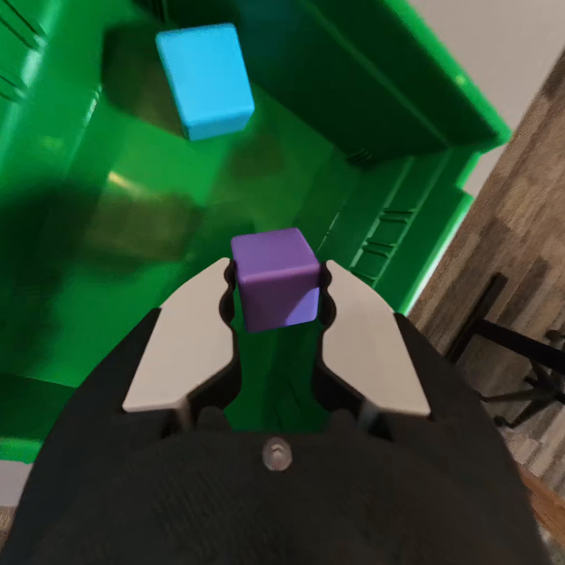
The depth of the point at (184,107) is 5.2 in.
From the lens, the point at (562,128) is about 45.8 in away.
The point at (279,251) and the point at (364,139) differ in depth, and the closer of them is the point at (279,251).
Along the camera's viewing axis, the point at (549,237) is 52.9 in out.
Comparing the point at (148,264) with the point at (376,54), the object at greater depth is the point at (148,264).
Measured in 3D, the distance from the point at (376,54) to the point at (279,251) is 4.0 in.
